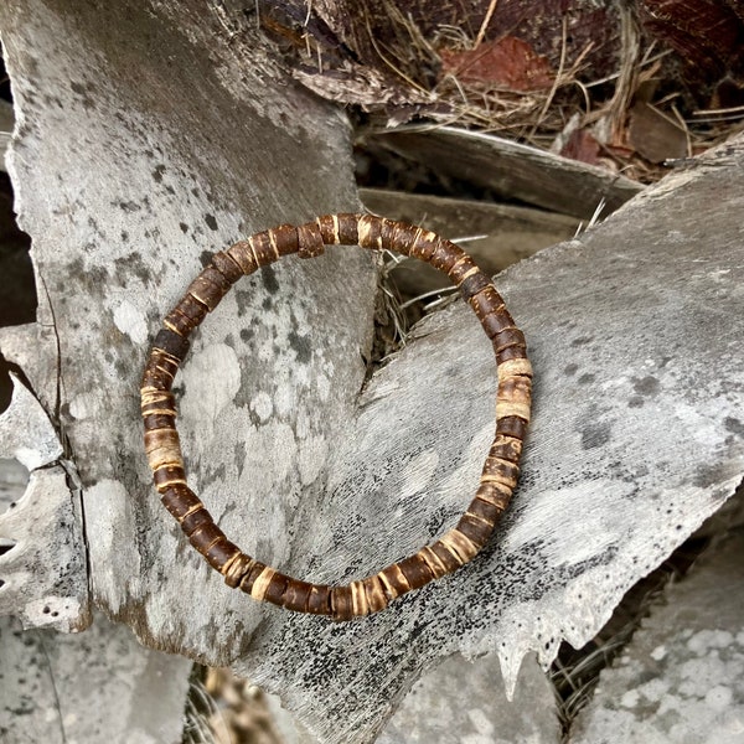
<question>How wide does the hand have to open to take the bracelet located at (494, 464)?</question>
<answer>around 6.8 centimeters</answer>
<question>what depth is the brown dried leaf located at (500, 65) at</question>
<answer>around 27.9 centimeters</answer>
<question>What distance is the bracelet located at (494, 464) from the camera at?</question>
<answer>around 22.0 centimeters</answer>
